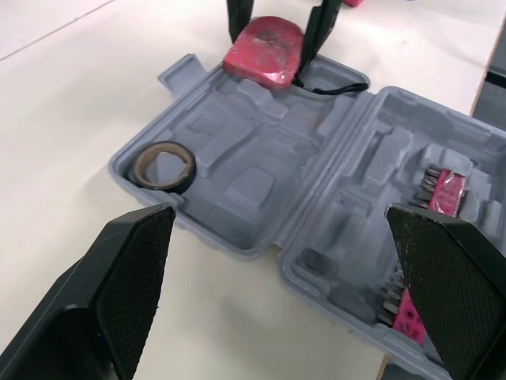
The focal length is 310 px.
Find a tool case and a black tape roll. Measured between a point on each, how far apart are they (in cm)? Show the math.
Tool case: pixel (301, 169), depth ≈ 22.1 cm
Black tape roll: pixel (179, 185), depth ≈ 20.5 cm
Offset across the image ≈ 8.4 cm
Depth offset = 22.1 - 20.5 = 1.6 cm
Total distance = √(offset across the image² + depth offset²) = √(8.4² + 1.6²) = 8.6 cm
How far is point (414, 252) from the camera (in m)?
0.09
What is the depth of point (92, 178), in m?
0.21
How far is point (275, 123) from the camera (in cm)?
24.6
